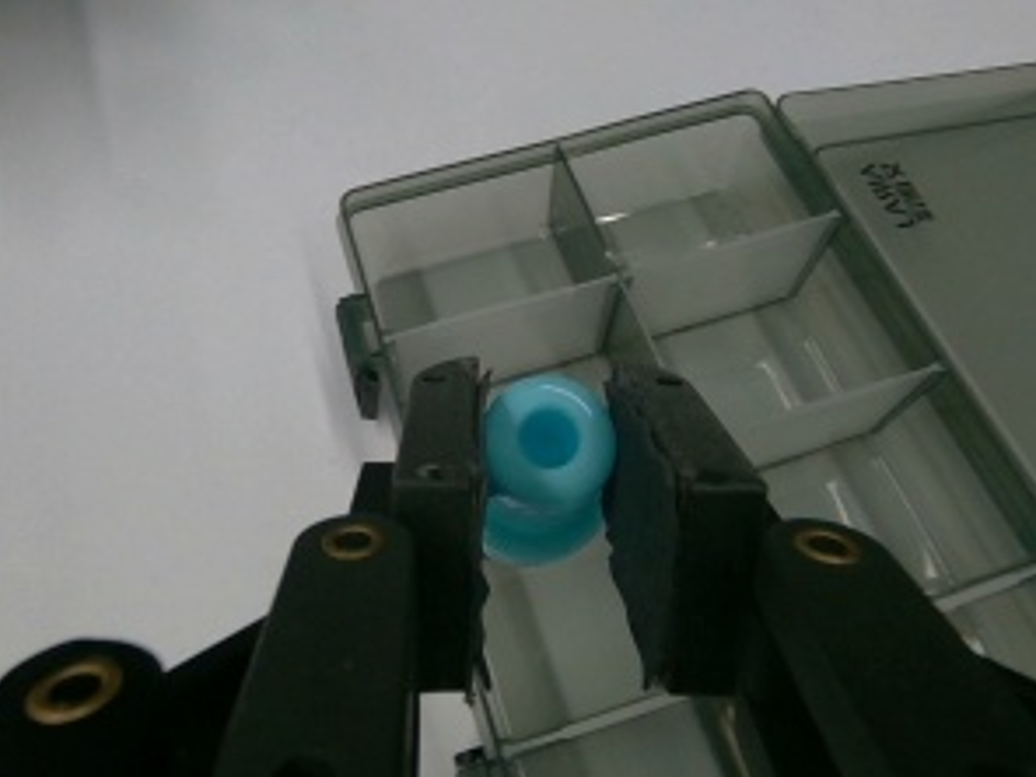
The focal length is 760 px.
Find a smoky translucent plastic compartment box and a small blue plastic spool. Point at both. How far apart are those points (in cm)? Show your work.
Smoky translucent plastic compartment box: at (537, 260), depth: about 24.8 cm
Small blue plastic spool: at (547, 428), depth: about 10.0 cm
Difference across the image: about 4.4 cm
Depth difference = 24.8 - 10.0 = 14.8 cm
Distance = sqrt(difference across the image^2 + depth difference^2) = sqrt(4.4^2 + 14.8^2) = 15.4 cm
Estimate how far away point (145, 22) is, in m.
0.310
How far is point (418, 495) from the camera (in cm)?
7.4
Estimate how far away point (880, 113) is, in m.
0.248
